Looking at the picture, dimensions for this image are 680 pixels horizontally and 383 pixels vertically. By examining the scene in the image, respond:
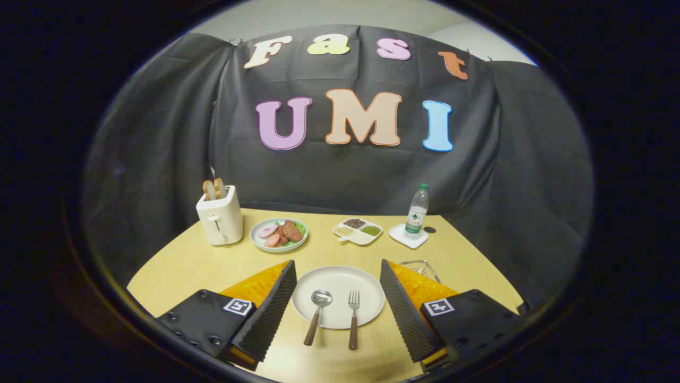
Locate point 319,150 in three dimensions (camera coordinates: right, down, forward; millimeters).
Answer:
(-108, -247, 745)

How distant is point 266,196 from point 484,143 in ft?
3.983

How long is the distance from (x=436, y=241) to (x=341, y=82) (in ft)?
2.863

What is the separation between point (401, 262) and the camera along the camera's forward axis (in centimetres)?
46.4

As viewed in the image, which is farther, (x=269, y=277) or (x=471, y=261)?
(x=471, y=261)

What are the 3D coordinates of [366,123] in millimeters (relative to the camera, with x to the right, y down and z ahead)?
(102, -381, 698)

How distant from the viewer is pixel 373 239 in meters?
0.572

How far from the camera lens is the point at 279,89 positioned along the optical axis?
24.71 inches

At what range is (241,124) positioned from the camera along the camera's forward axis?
0.681 metres

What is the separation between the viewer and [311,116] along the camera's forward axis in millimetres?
687

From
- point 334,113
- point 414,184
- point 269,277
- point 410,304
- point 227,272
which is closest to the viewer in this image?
point 410,304

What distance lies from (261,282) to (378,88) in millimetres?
861

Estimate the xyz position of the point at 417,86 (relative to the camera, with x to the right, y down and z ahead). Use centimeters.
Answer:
(35.5, -62.0, 61.5)

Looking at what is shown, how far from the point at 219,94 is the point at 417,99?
1.035 m

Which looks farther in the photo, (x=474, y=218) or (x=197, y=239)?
(x=474, y=218)

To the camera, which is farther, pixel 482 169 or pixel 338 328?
pixel 482 169

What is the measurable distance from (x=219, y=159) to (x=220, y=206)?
51.4 centimetres

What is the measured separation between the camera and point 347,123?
70.3 cm

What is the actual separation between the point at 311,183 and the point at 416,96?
70.4cm

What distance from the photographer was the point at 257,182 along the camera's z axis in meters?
0.789

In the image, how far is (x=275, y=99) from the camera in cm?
64.8

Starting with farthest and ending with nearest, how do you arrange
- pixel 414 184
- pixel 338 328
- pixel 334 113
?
pixel 414 184
pixel 334 113
pixel 338 328

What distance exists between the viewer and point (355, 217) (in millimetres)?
778
